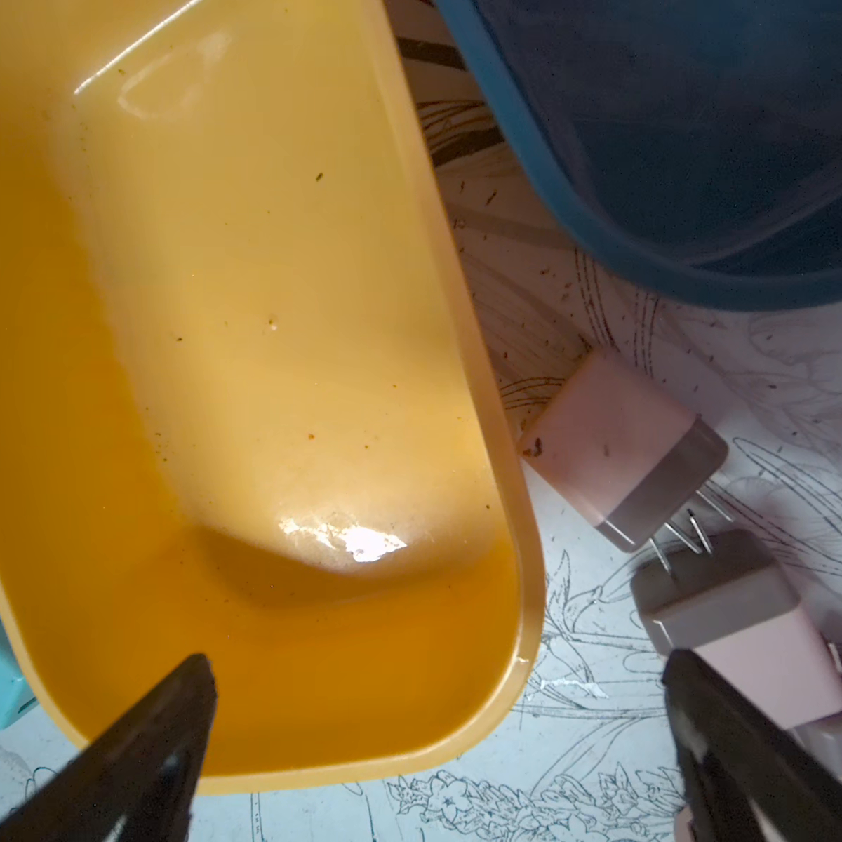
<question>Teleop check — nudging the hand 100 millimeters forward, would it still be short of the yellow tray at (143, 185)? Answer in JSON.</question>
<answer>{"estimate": true}</answer>
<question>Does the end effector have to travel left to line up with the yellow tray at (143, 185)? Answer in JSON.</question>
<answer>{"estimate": true}</answer>
